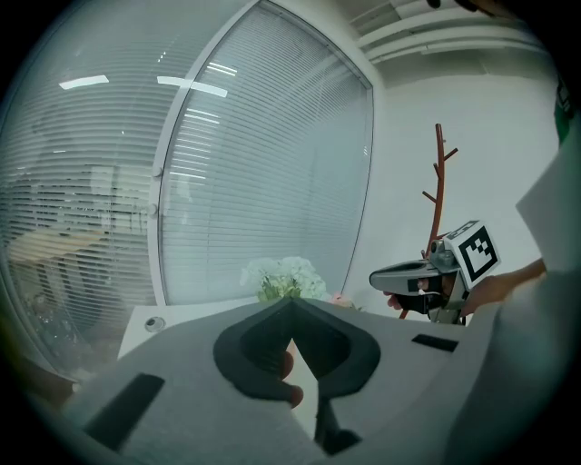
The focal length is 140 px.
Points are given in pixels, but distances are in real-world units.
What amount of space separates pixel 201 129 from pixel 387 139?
3.750 ft

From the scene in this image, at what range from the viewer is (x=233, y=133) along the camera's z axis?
38.1 cm

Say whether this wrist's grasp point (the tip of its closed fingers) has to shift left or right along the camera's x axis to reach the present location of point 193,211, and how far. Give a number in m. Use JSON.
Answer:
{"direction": "left", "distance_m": 0.313}

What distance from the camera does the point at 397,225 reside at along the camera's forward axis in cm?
76.5

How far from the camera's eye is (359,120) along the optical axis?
2.376ft

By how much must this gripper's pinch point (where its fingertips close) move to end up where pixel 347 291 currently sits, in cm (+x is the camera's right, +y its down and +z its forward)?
(42.6, 40.6, 86.5)

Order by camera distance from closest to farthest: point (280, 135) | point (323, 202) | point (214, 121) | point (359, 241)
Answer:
point (214, 121)
point (280, 135)
point (323, 202)
point (359, 241)

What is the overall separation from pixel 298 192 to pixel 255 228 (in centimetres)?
23.9

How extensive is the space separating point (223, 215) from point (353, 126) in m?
0.913

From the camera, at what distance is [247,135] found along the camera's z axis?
407 millimetres

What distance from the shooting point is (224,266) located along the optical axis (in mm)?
466

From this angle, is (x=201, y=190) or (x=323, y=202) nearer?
(x=201, y=190)

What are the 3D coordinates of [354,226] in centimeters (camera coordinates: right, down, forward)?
(43.2, -3.9, 88.9)

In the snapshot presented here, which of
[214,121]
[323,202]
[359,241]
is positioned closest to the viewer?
[214,121]

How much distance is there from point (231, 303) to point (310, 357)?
0.492m

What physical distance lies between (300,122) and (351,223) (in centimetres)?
66.0

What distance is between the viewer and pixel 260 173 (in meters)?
0.467

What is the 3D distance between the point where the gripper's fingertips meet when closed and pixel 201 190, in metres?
0.434

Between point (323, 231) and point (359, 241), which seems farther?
point (359, 241)

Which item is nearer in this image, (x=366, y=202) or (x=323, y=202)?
(x=323, y=202)

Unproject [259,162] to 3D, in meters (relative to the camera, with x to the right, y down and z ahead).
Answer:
(-0.116, -0.254, 0.456)

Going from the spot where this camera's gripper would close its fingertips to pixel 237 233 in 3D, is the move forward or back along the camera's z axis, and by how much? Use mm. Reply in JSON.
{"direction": "forward", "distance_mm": 360}

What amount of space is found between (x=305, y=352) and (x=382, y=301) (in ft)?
3.446

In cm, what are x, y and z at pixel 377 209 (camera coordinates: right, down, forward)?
(59.4, -15.9, 85.2)

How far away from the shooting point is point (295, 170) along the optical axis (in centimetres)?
54.4

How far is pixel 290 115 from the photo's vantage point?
0.469 meters

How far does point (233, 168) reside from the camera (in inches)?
16.28
